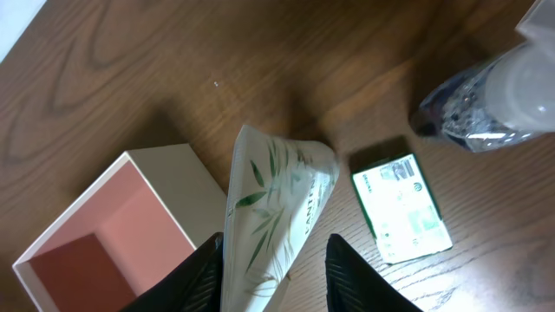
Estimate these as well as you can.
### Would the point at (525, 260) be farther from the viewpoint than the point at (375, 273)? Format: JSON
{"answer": true}

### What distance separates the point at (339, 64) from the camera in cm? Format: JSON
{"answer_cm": 26.5}

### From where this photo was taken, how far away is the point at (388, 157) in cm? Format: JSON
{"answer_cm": 26.1}

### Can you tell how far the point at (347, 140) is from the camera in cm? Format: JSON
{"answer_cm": 27.0}

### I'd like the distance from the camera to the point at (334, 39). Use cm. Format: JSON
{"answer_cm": 26.4}

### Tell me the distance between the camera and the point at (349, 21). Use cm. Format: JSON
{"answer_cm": 25.9}

